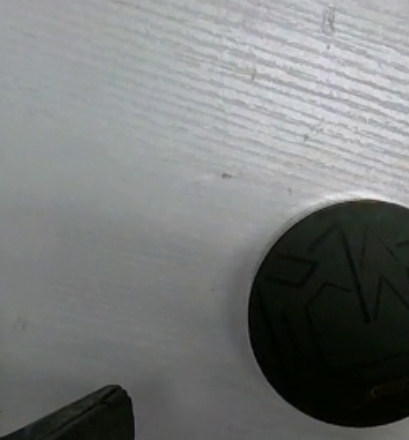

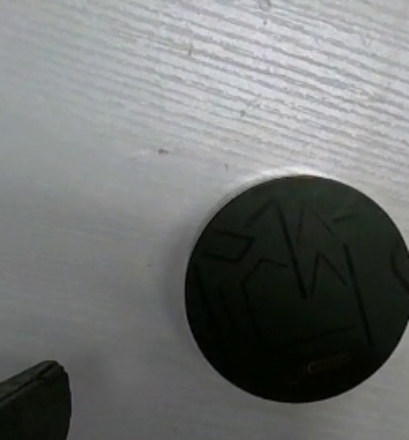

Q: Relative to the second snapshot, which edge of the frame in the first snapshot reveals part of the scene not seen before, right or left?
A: left
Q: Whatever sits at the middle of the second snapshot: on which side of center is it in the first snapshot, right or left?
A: right
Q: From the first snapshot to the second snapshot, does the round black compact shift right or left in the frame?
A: left
